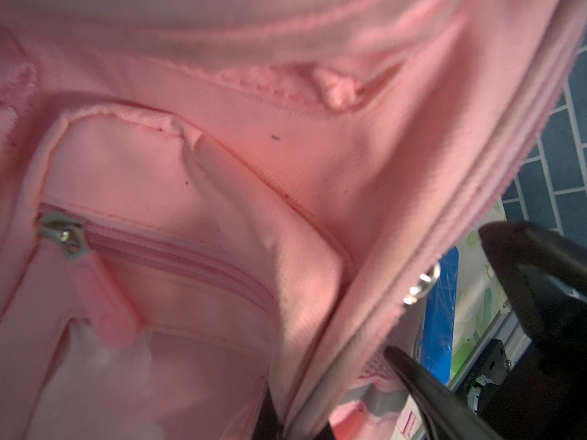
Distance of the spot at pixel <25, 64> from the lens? 0.071 m
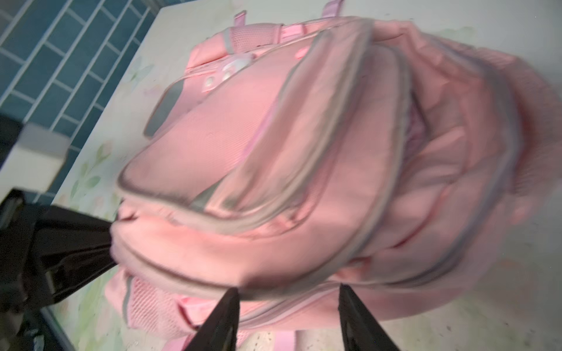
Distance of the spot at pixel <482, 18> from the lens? 0.237 m
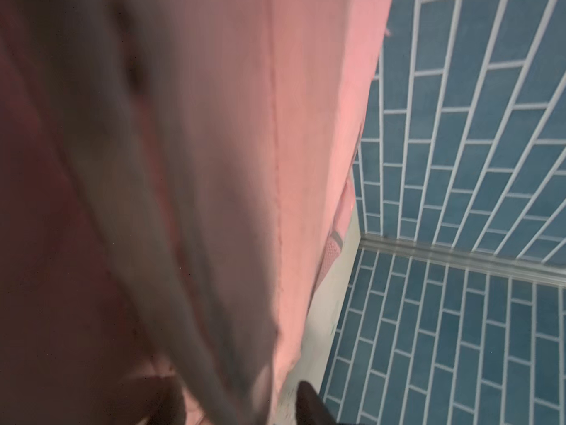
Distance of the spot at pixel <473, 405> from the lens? 0.640 m
